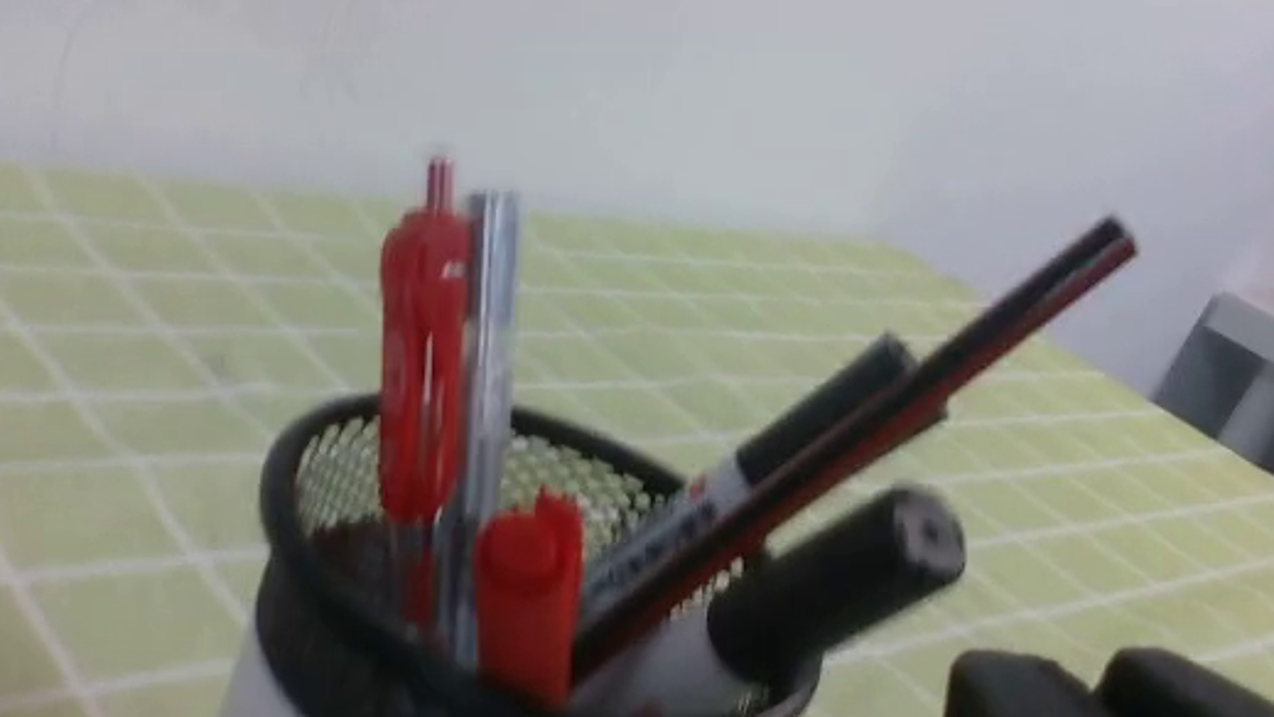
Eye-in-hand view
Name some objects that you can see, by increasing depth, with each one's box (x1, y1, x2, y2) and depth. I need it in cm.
1. red pen: [476, 491, 582, 707], 19.1 cm
2. black marker: [579, 334, 916, 631], 24.1 cm
3. red pen: [378, 157, 471, 631], 24.4 cm
4. silver pen: [437, 192, 523, 668], 25.0 cm

